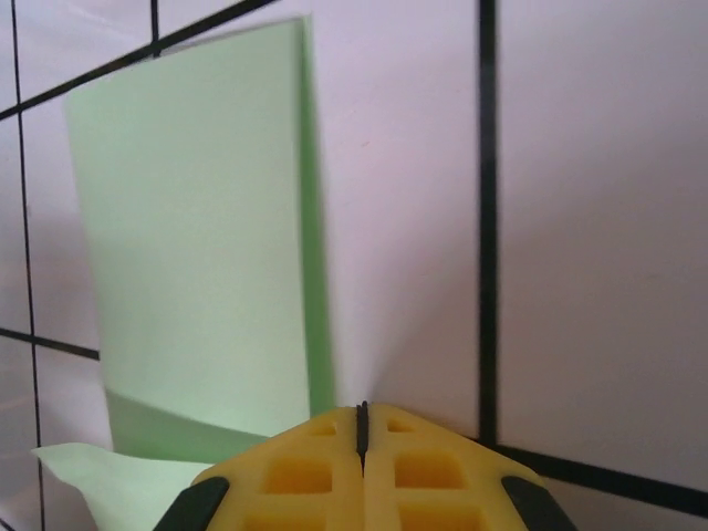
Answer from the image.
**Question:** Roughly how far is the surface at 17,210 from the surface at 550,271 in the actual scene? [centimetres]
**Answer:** 22.0

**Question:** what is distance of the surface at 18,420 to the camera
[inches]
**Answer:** 8.1

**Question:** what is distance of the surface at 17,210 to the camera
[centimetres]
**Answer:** 19.2

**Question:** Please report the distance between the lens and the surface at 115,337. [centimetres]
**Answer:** 15.3

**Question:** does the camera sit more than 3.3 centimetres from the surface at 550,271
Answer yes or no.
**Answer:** Yes.

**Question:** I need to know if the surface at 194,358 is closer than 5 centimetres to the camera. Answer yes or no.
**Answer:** No.

